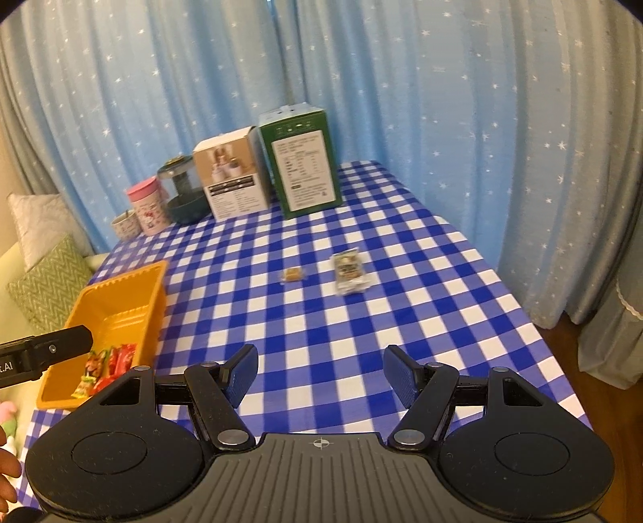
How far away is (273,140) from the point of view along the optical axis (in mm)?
508

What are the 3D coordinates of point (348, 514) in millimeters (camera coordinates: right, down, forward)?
(4, 38, 37)

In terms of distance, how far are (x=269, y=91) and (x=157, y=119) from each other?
1.424 ft

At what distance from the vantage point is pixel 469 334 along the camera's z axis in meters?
0.321

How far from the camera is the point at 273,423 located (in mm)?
288

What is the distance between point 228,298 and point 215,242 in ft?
0.641

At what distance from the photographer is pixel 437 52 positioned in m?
0.596

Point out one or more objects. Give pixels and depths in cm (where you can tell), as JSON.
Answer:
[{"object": "clear snack packet", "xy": [350, 272]}, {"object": "small brown candy", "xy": [292, 275], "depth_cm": 45.7}, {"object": "orange bin", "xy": [101, 300], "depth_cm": 46.1}]

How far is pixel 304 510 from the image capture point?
0.038 m

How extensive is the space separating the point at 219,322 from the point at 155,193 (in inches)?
19.31

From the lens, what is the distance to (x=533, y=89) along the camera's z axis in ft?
1.878

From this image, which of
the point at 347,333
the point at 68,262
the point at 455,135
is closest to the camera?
the point at 347,333

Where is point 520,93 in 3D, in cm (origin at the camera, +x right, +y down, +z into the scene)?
(59.3, -54.9, 61.8)

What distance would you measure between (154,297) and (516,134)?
3.392 feet

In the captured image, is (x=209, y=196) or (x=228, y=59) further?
(x=228, y=59)

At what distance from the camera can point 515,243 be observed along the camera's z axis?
37.95 inches

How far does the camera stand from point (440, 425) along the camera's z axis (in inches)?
2.43

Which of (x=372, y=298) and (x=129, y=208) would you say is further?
(x=129, y=208)
